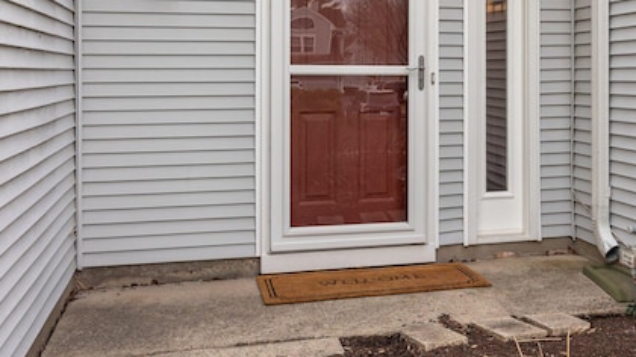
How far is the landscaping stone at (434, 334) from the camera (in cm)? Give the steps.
Endpoints: (400, 331), (467, 341)
True size ≈ 27.7 cm
Size in the image = √((467 - 400)² + (341 - 331)²) = 68 px
Focal length ≈ 720 px
Distance = focal length × true size / size in the image = 720 × 27.7 / 68 = 293.3 cm
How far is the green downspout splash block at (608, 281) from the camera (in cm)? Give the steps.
Endpoints: (589, 264), (633, 302)
True size ≈ 29.5 cm
Size in the image = √((633 - 589)² + (302 - 264)²) = 58 px
Distance = focal length × true size / size in the image = 720 × 29.5 / 58 = 366.2 cm
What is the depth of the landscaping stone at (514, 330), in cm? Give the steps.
Endpoints: (478, 328), (544, 329)
True size ≈ 27.3 cm
Size in the image = √((544 - 478)² + (329 - 328)²) = 66 px
Distance = focal length × true size / size in the image = 720 × 27.3 / 66 = 297.8 cm
